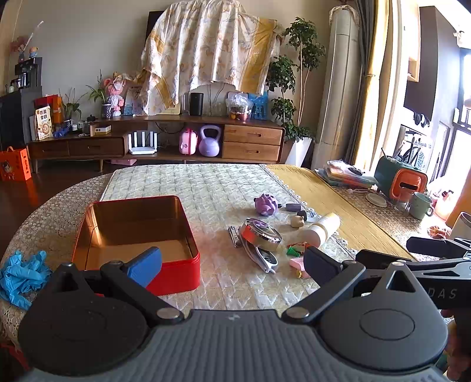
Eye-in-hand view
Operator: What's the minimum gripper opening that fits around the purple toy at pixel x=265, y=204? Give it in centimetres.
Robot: 5.0 cm.
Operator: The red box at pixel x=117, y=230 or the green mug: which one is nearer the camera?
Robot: The red box.
